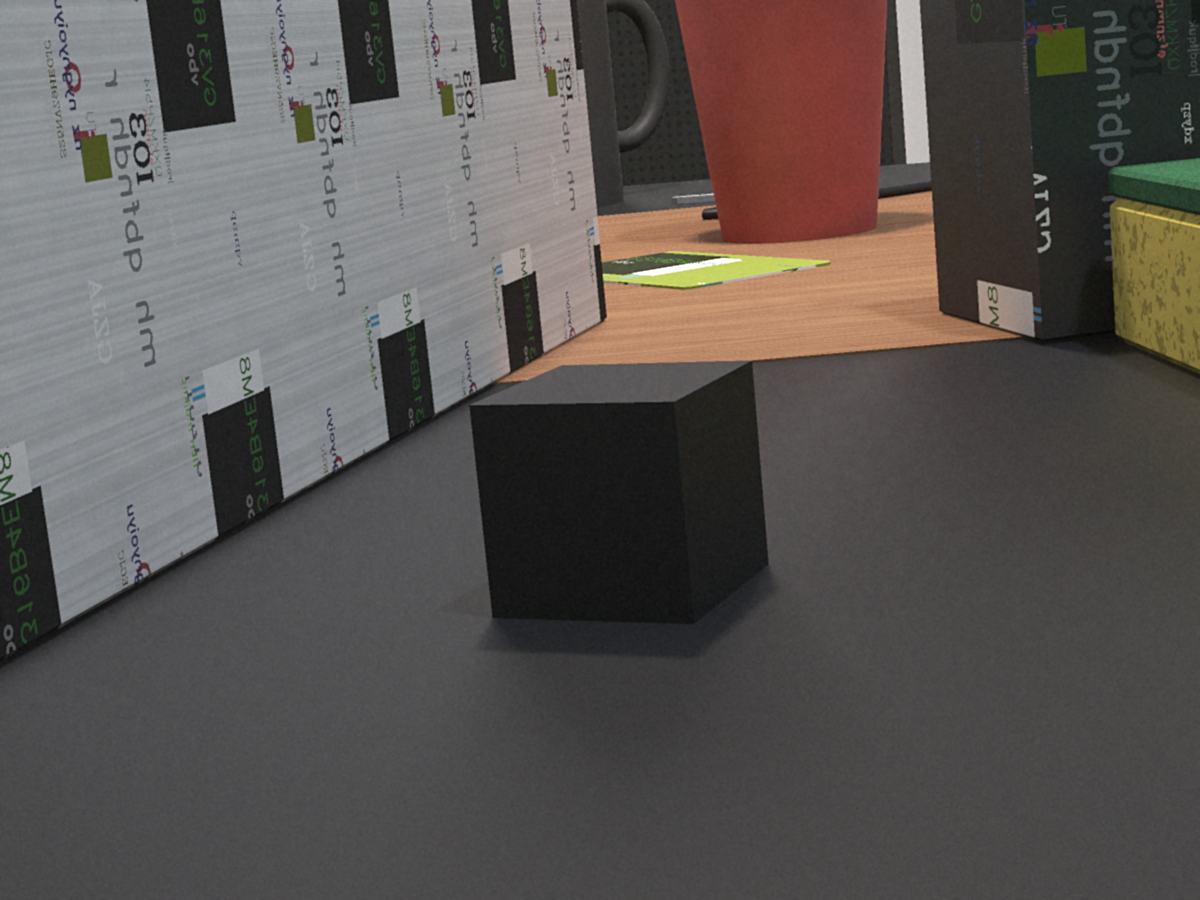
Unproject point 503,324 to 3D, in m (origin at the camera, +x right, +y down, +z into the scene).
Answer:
(-0.022, -0.028, 0.469)

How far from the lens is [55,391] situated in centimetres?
29.0

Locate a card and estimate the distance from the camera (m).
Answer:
(697, 269), 0.633 m

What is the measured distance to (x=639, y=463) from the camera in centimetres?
26.3

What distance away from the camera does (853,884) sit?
18.1 cm

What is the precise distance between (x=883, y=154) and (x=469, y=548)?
212.7 centimetres

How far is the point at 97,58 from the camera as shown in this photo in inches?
11.95

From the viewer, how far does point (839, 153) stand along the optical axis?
2.247ft

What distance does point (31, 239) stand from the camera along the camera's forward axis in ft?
0.94

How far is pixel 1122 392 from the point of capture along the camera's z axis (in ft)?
1.27

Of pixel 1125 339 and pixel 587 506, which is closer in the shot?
pixel 587 506

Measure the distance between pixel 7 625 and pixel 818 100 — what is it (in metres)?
0.45

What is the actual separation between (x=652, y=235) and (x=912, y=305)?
0.25 meters

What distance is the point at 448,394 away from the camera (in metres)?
0.43

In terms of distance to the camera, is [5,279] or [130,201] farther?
[130,201]

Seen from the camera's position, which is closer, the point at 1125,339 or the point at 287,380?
the point at 287,380

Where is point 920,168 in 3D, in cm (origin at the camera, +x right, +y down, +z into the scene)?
(14.6, -12.8, 95.5)

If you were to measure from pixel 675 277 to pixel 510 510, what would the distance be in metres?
0.35
